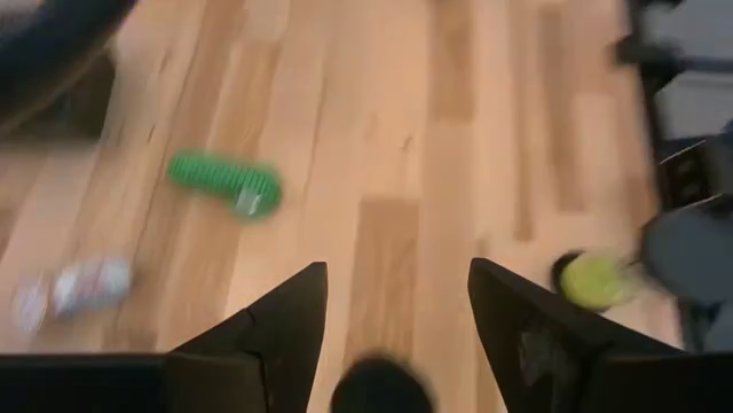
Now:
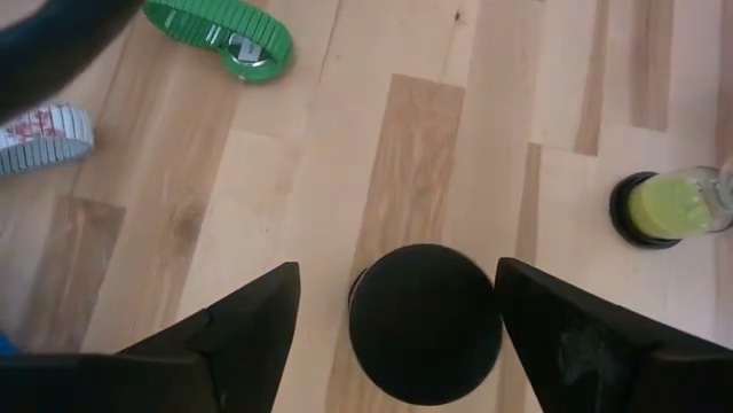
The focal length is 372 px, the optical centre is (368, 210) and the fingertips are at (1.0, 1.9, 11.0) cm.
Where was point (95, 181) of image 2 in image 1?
[132, 314]
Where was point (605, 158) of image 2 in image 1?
[541, 242]
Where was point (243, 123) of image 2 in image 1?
[246, 251]
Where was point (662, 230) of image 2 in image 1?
[590, 301]
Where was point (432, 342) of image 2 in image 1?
out of view
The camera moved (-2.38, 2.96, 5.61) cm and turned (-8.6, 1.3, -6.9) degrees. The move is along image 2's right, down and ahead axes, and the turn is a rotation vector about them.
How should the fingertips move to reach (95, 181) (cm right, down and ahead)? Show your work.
In image 1: (132, 314)
Lens distortion: small
With the camera's turn undone = (132, 314) rotated by (8.6, -1.3, 6.9) degrees = (119, 228)
Disparity in y = 228 - 181 = 47 px
Pixels from centre = 228 - 210 = 18 px
Depth = (focal length * move down - pixels from centre * move ahead) / disparity = (372 * 2.96 - 18 * 5.61) / 47 = (1101.12 - 100.98) / 47 = 1000.14 / 47 = 21.3 cm
Right of the camera ≈ -15.9 cm
Down from the camera ≈ -1.6 cm
Offset = (right, down, depth) - fingertips = (-15.9, -1.6, 21.3) - (1.0, 1.9, 11.0) = (-16.9, -3.5, 10.3) cm
Is that point where the fingertips would close? no
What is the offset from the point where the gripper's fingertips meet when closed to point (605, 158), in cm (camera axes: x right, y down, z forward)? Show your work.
In image 1: (541, 242)
Lens distortion: small
With the camera's turn undone = (541, 242) rotated by (8.6, -1.3, 6.9) degrees = (528, 206)
Disparity in x = 528 - 605 = -77 px
Pixels from centre = 528 - 368 = 160 px
Depth = (focal length * move right - pixels from centre * move ahead) / disparity = (372 * (-2.38) - 160 * 5.61) / (-77) = (-885.36 - 897.6) / (-77) = -1782.96 / (-77) = 23.2 cm
Right of the camera = (x - centre x) * depth / focal length = (605 - 368) * 23.2 / 372 = 14.8 cm
Down from the camera = (y - centre y) * depth / focal length = (158 - 210) * 23.2 / 372 = -3.2 cm
Offset = (right, down, depth) - fingertips = (14.8, -3.2, 23.2) - (1.0, 1.9, 11.0) = (13.8, -5.1, 12.2) cm
Is that point where the fingertips would close? no
